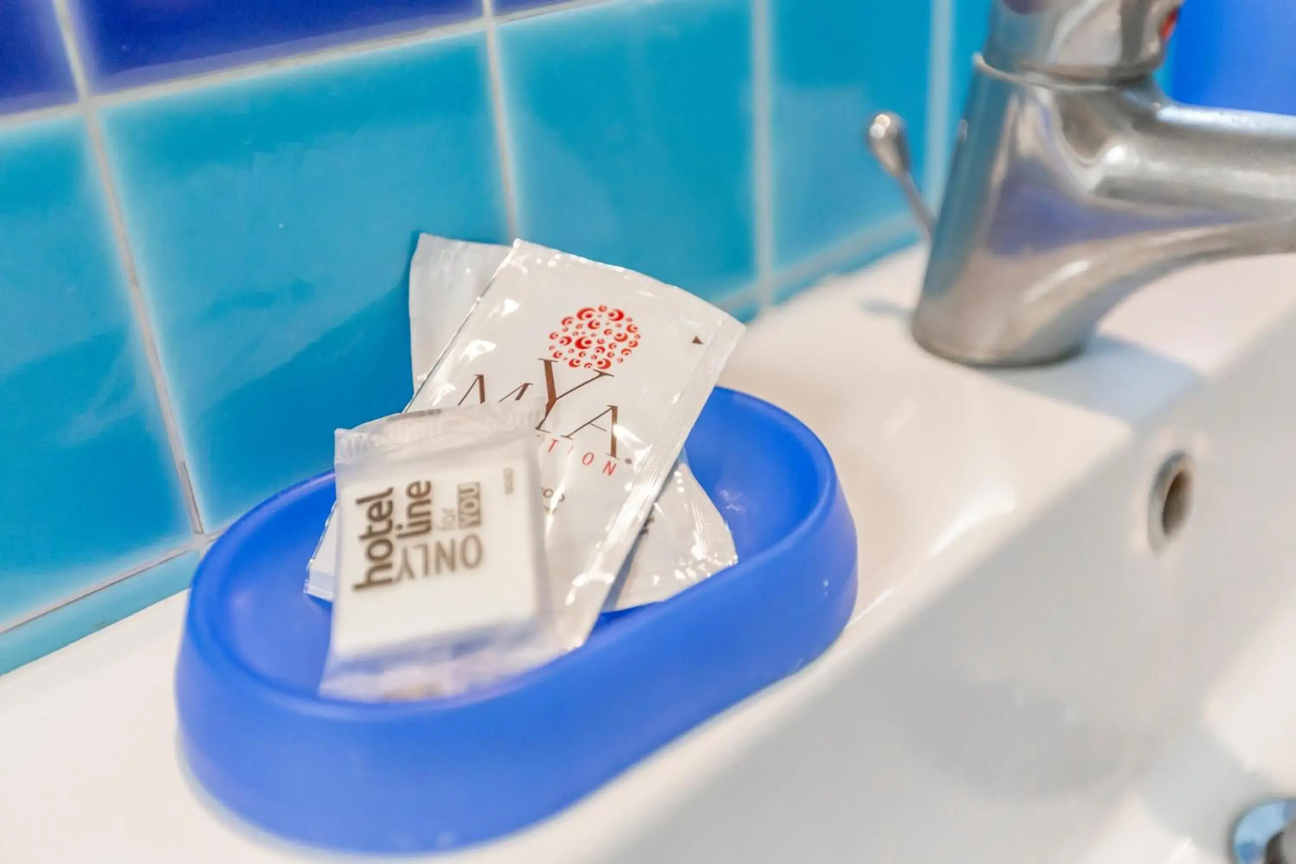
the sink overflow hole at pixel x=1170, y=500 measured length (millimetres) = 23
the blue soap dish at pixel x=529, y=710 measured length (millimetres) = 115
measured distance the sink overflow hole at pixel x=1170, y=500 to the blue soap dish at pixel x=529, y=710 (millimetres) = 180
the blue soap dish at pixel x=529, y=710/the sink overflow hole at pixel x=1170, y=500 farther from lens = sink overflow hole
